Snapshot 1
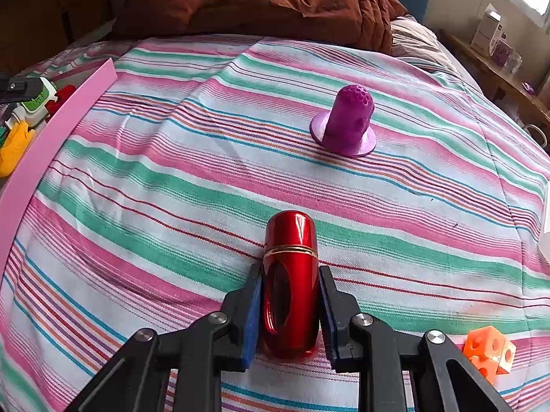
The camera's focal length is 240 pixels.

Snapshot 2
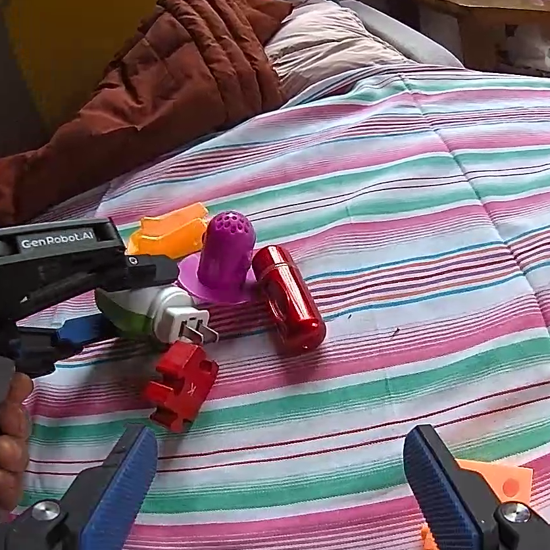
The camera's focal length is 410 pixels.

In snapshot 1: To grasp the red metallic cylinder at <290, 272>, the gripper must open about twenty-four millimetres.
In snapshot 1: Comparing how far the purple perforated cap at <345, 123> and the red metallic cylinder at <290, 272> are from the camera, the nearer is the red metallic cylinder.
